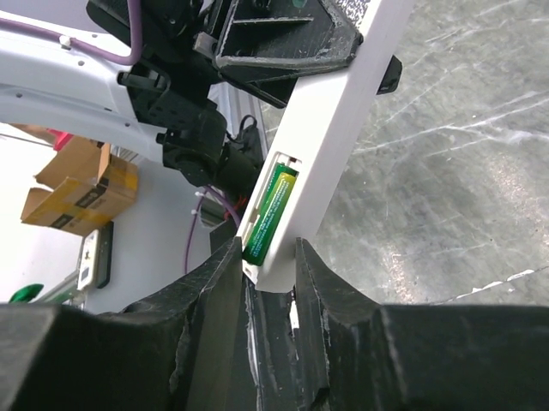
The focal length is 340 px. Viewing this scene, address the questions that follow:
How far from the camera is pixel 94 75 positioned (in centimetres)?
29.3

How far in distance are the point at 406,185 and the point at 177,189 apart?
0.428 meters

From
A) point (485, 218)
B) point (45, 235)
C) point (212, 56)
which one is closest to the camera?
point (212, 56)

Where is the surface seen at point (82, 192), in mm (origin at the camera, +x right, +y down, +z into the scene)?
(-389, -22, 657)

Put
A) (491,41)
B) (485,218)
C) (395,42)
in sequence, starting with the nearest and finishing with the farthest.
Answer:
1. (395,42)
2. (485,218)
3. (491,41)

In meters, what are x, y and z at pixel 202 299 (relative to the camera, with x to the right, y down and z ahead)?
(-0.019, 0.023, 0.080)

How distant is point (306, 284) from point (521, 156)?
0.953ft

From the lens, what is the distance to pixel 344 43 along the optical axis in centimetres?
13.1

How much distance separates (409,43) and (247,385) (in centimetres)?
45.3

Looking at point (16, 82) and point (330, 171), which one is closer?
point (330, 171)

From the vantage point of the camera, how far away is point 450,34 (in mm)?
389

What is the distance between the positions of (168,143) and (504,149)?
1.102 ft

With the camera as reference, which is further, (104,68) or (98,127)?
(98,127)

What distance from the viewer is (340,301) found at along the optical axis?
0.079 m

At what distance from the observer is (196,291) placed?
0.086m

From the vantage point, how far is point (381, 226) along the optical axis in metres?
0.349

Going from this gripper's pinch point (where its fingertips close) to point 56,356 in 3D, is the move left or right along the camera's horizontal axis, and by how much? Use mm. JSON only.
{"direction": "left", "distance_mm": 17}

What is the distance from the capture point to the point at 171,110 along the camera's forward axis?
1.010 feet

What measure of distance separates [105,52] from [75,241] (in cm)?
68.7

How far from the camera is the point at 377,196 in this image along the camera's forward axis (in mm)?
365

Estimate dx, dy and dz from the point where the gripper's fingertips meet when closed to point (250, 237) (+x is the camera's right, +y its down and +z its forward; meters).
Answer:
(-0.009, -0.002, 0.010)

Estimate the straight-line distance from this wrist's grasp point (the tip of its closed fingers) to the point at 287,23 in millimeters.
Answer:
105

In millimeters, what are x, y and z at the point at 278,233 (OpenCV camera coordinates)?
(-1, 13, 147)

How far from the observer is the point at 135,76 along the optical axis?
294mm

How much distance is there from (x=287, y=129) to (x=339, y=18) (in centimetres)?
5.1

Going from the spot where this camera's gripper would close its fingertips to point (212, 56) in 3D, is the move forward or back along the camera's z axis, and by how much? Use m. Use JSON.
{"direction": "forward", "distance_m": 0.036}
